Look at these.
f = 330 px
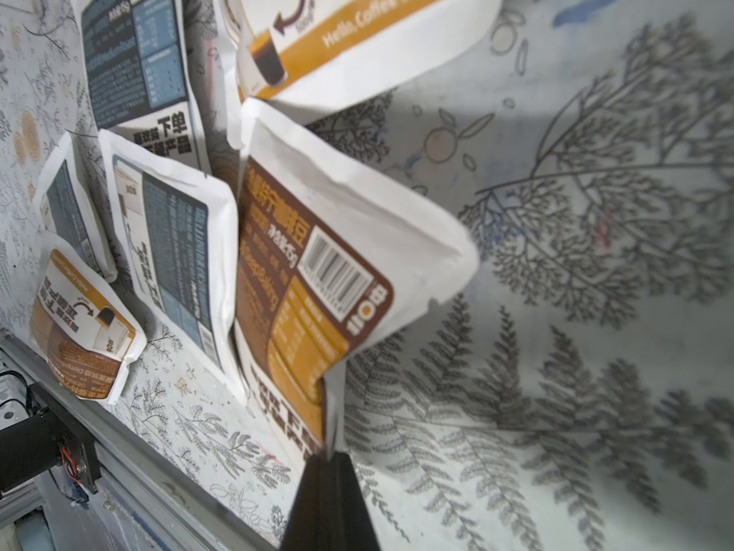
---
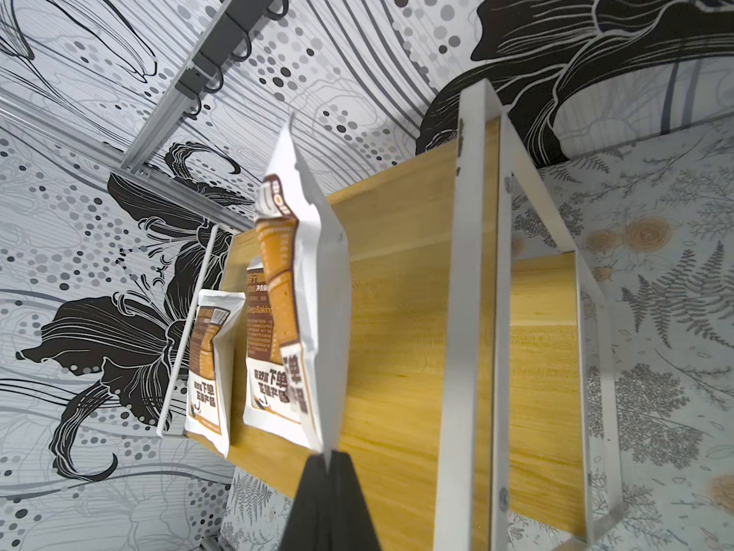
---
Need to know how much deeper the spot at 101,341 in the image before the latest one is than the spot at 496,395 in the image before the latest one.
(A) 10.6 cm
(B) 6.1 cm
A
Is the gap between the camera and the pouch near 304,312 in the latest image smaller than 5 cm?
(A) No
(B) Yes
A
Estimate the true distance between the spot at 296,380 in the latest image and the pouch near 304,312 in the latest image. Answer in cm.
1.8 cm
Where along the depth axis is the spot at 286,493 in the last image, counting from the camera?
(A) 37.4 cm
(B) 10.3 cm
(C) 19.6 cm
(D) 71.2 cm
C
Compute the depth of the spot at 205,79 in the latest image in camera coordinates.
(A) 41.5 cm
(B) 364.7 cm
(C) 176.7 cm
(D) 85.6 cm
A
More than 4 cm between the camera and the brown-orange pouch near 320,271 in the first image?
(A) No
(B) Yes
B
